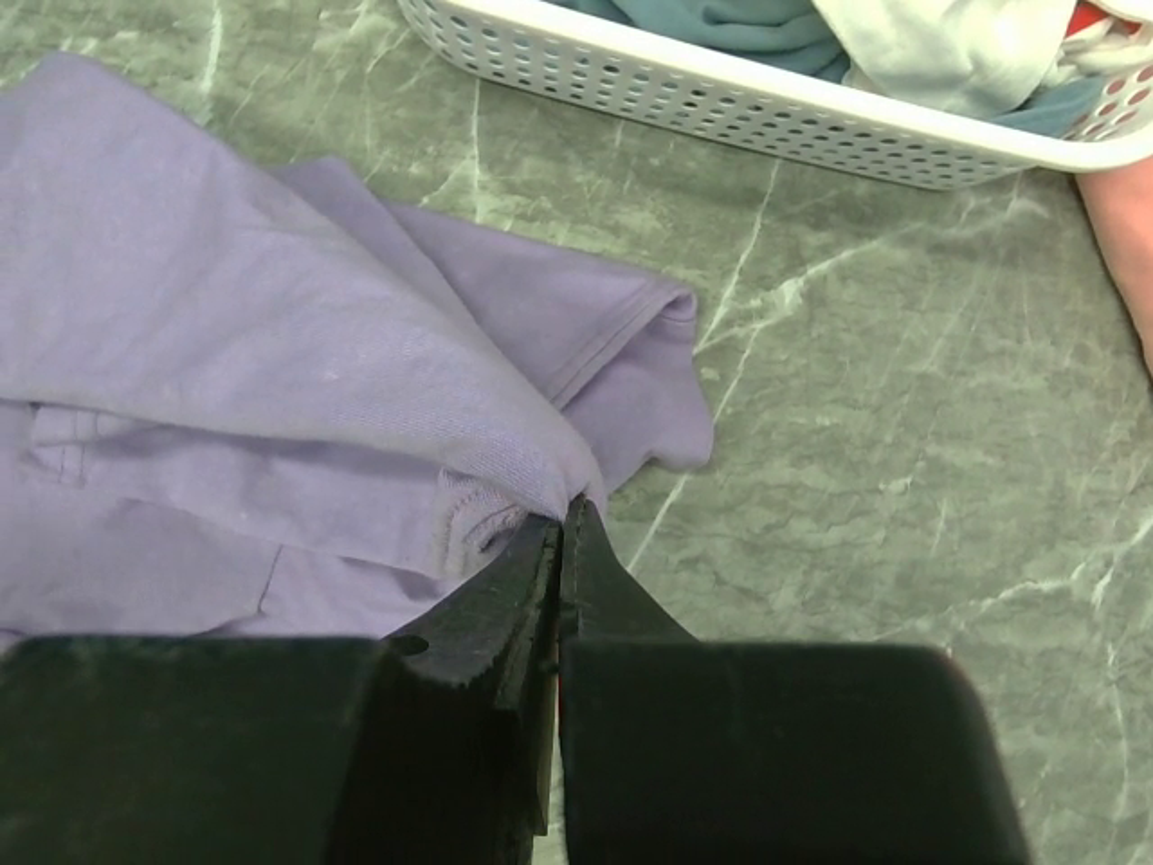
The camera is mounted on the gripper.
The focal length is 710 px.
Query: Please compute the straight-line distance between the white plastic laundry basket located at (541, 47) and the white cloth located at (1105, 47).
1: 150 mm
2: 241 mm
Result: 2: 241 mm
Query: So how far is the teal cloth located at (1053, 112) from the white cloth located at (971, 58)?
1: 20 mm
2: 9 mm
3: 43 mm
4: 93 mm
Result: 3: 43 mm
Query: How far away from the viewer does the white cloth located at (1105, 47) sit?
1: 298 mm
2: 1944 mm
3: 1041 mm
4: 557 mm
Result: 1: 298 mm
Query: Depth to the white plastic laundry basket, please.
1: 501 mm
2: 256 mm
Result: 2: 256 mm
